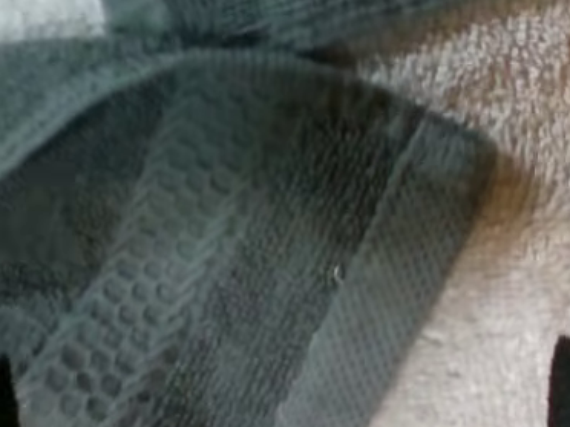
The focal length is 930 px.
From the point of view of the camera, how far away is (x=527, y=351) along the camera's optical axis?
0.625ft

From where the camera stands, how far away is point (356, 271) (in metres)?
0.20

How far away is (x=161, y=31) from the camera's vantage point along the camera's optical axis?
0.20 meters

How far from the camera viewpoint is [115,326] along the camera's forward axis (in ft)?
0.70

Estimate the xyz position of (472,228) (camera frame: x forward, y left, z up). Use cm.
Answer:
(19.0, -3.8, -0.3)

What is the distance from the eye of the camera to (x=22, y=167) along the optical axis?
203 mm

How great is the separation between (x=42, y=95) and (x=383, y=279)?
84mm

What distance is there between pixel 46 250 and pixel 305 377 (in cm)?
6.5

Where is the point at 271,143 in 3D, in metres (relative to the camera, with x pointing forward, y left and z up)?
(0.198, 0.003, 0.015)

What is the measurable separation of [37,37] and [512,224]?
0.11 m

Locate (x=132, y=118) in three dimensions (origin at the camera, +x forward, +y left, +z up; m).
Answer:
(0.205, 0.034, 0.021)

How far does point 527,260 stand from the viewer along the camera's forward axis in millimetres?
188

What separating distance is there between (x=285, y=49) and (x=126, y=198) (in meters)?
0.05

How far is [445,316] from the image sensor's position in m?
0.19

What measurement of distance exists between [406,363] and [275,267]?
35mm

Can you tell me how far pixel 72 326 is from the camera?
21.0 cm

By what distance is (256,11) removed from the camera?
0.633 feet

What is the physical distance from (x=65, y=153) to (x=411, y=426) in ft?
0.31
